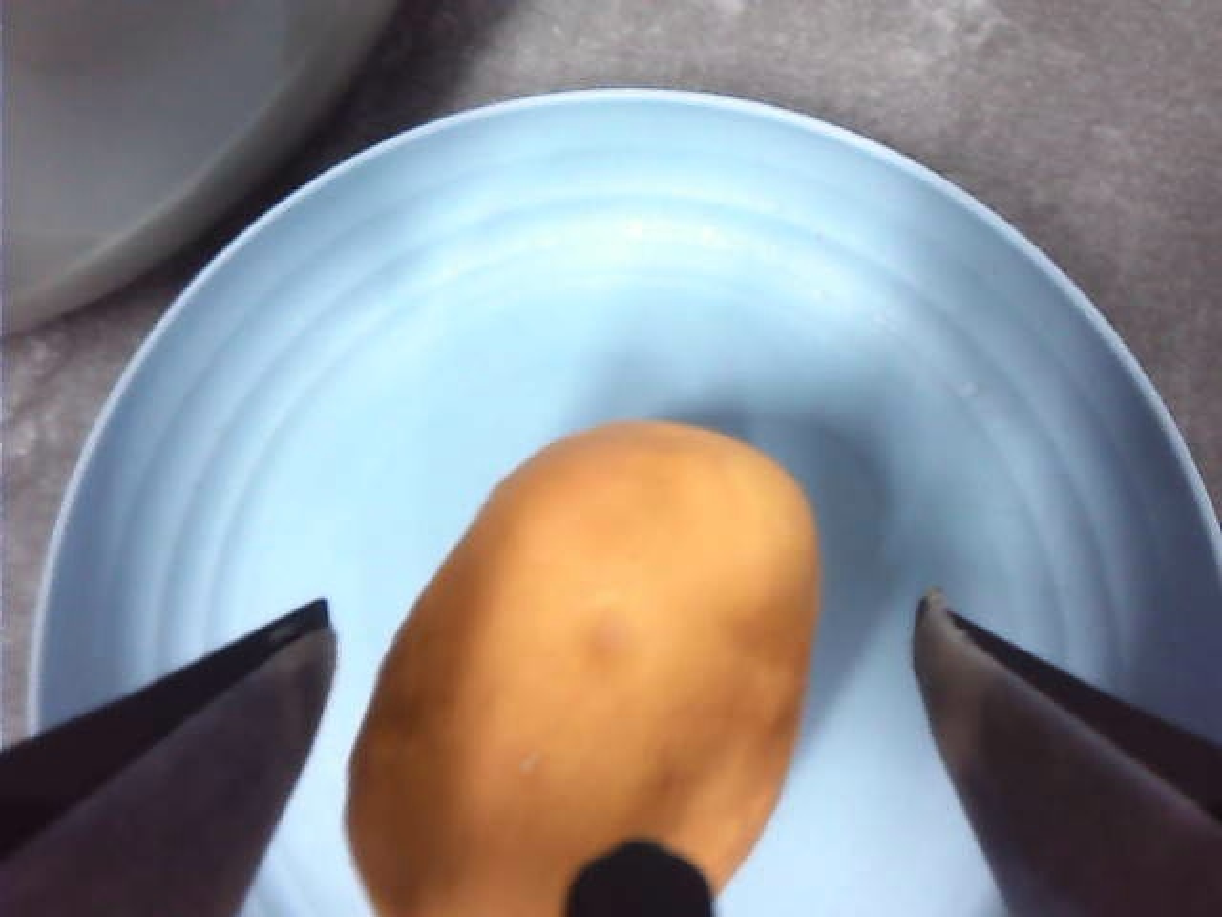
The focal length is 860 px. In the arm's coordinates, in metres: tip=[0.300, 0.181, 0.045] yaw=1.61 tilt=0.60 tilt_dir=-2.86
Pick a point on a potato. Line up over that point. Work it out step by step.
Potato: at (592, 682)
Spot straight below the gripper: (625, 622)
Error right in the picture ≈ 0.001 m
Error up in the picture ≈ -0.008 m
Picture right, in the arm's axes = (cos(yaw), sin(yaw)) = (cos(1.61), sin(1.61)) = (-0.039, 0.999)
Picture up, in the arm's axes = (-sin(yaw), cos(yaw)) = (-0.999, -0.039)
Move = error right * picture right + error up * picture up = 0.001 * (-0.039, 0.999) + (-0.008) * (-0.999, -0.039) = (0.008, 0.001) m
New position = tip + move = (0.300, 0.181) + (0.008, 0.001) = (0.308, 0.182) m
Distance to move = sqrt(0.008^2 + 0.001^2) = 0.008 m
Lined up already (within 0.02 m)? 0.008 < 0.02, so yes
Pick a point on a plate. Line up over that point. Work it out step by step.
Plate: at (527, 272)
Spot straight below the gripper: (625, 622)
Error right in the picture ≈ -0.023 m
Error up in the picture ≈ 0.069 m
Picture right, in the arm's axes = (cos(yaw), sin(yaw)) = (cos(1.61), sin(1.61)) = (-0.039, 0.999)
Picture up, in the arm's axes = (-sin(yaw), cos(yaw)) = (-0.999, -0.039)
Move = error right * picture right + error up * picture up = -0.023 * (-0.039, 0.999) + 0.069 * (-0.999, -0.039) = (-0.068, -0.026) m
New position = tip + move = (0.300, 0.181) + (-0.068, -0.026) = (0.232, 0.155) m
Distance to move = sqrt((-0.068)^2 + (-0.026)^2) = 0.073 m
Lined up already (within 0.02 m)? 0.073 >= 0.02, so no
